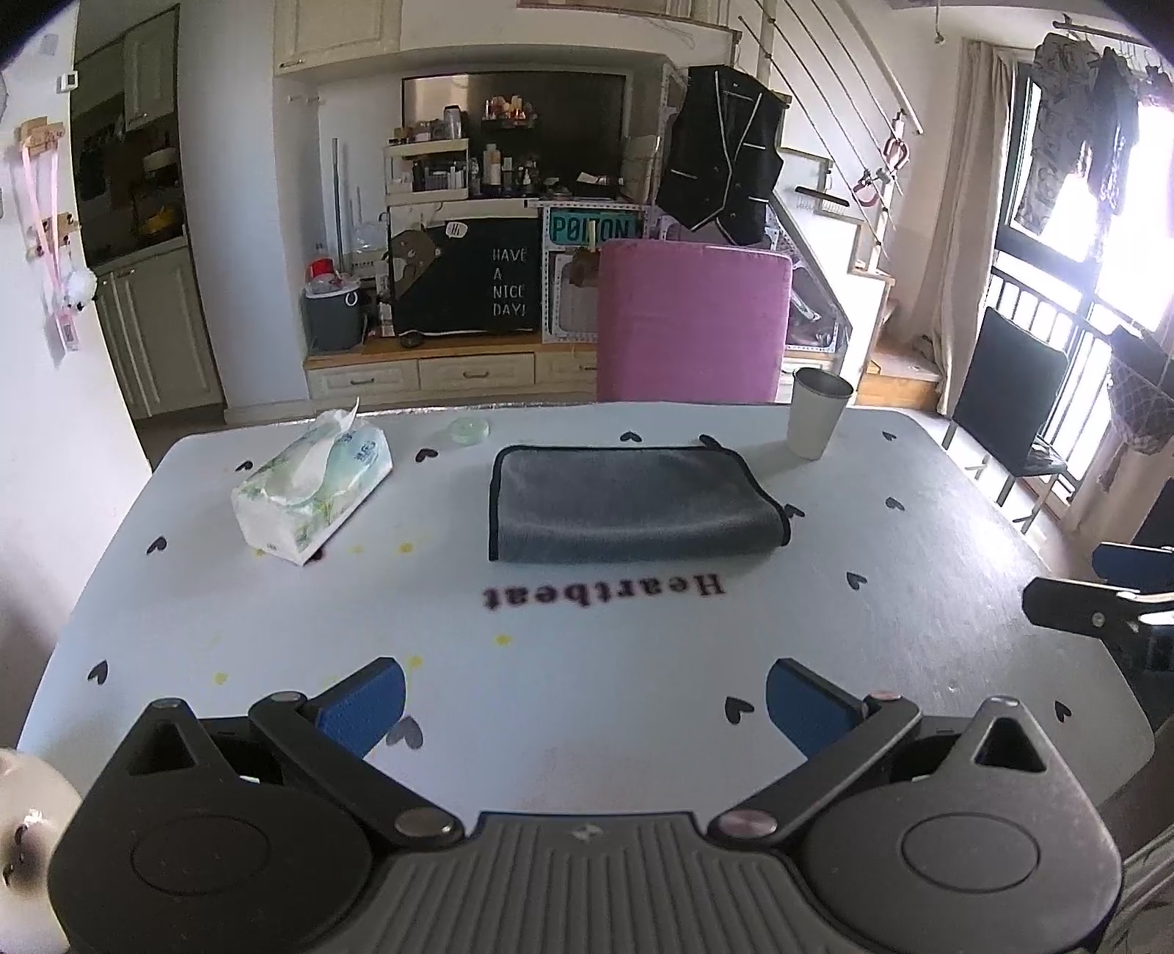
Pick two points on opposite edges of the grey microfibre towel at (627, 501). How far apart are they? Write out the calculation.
Real size ~ 29.8 cm
Edges: (488, 508), (768, 494)
Apparent size = sqrt((768 - 488)**2 + (508 - 494)**2) = 280 px
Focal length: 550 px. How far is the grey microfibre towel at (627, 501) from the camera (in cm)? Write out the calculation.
Distance = focal length * real size / apparent size = 550 * 29.8 / 280 = 58.5 cm
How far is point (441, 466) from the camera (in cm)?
62.5
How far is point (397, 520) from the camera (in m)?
0.549
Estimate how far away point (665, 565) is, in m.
0.519
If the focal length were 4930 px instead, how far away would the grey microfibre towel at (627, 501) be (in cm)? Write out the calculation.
Distance = focal length * real size / apparent size = 4930 * 29.8 / 280 = 524.7 cm
